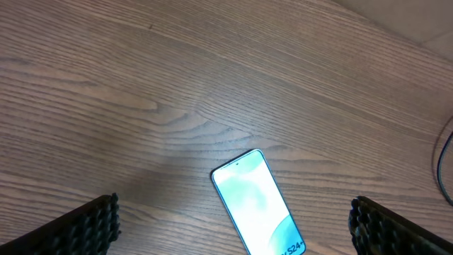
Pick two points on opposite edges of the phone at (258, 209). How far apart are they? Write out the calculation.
Actual span ≈ 7.3 cm
Opposite edges: (233, 222), (283, 198)
Span in pixels = √((283 - 233)² + (222 - 198)²) = 55 px
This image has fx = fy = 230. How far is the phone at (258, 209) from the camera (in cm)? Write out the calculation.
Depth = focal length · actual span / span in pixels = 230 · 7.3 / 55 = 30.5 cm
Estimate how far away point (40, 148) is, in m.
0.253
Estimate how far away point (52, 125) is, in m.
0.258
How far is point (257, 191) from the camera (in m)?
0.300
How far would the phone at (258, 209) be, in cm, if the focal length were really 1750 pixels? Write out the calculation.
Depth = focal length · actual span / span in pixels = 1750 · 7.3 / 55 = 232.3 cm
